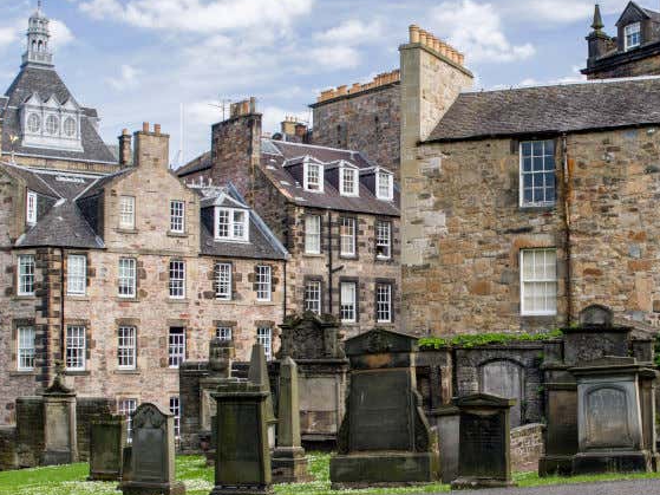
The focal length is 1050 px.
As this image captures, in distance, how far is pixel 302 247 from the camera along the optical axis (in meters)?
52.8

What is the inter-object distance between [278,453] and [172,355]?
27.9 meters

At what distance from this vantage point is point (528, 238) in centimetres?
3229

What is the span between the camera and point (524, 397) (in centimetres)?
2785

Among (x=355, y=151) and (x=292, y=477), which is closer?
(x=292, y=477)

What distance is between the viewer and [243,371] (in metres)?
30.4

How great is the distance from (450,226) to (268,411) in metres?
15.3

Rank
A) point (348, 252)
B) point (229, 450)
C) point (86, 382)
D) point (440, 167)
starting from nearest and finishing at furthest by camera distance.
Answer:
point (229, 450)
point (440, 167)
point (86, 382)
point (348, 252)

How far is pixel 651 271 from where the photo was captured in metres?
30.8

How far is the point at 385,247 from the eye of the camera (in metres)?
55.9

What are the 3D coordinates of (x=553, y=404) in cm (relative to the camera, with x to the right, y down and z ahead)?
(430, 302, 1974)

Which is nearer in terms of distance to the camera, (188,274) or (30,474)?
(30,474)

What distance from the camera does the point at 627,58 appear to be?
46593 mm

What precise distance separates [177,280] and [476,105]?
63.5ft

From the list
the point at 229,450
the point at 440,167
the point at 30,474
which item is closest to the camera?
the point at 229,450

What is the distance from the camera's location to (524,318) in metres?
31.9

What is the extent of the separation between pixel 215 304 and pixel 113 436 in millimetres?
25583

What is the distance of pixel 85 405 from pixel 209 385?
3.93 m

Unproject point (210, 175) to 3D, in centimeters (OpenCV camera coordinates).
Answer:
(-634, -385, 5815)

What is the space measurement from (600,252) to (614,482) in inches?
666

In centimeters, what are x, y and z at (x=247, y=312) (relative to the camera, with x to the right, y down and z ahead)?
(-390, 314, 5087)

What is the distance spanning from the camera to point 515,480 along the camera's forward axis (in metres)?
17.6

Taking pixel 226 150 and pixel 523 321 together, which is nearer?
pixel 523 321
